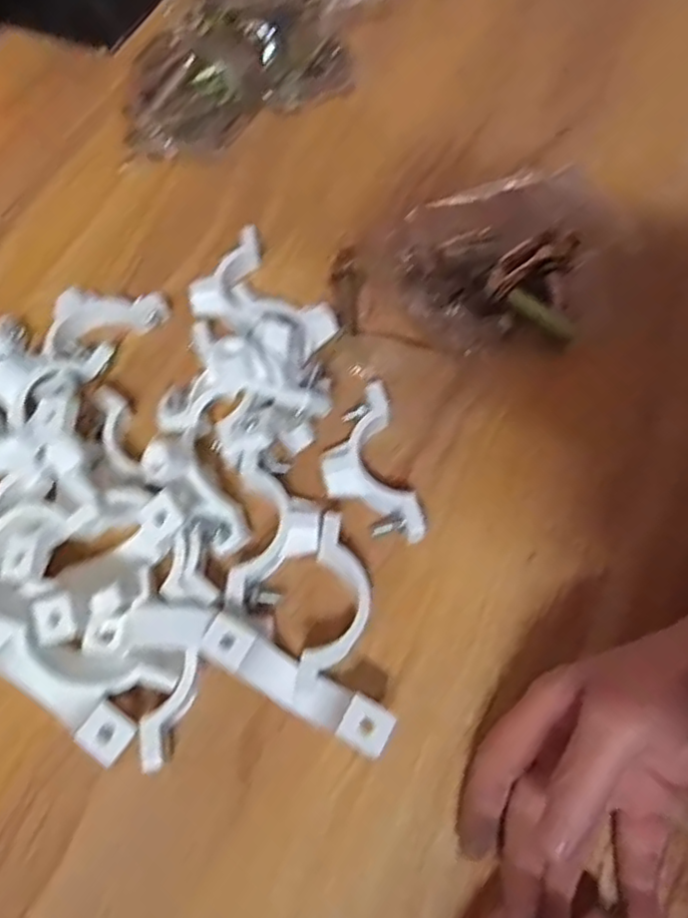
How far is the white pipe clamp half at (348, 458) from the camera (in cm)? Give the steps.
Edge pixels: (367, 384), (416, 543)
Physical size ≈ 8.8 cm
Size in pixels = √((416 − 367)² + (543 − 384)²) = 166 px
Focal length ≈ 650 px
Depth = focal length × physical size / size in pixels = 650 × 8.8 / 166 = 34.5 cm
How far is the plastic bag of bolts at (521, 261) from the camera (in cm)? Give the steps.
Edge pixels: (390, 249), (621, 249)
Physical size ≈ 13.4 cm
Size in pixels = 621 − 390 = 231 px
Depth = focal length × physical size / size in pixels = 650 × 13.4 / 231 = 37.7 cm
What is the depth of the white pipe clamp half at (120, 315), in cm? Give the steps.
Edge pixels: (52, 313), (170, 313)
Physical size ≈ 7.0 cm
Size in pixels = 170 − 52 = 118 px
Depth = focal length × physical size / size in pixels = 650 × 7.0 / 118 = 38.6 cm
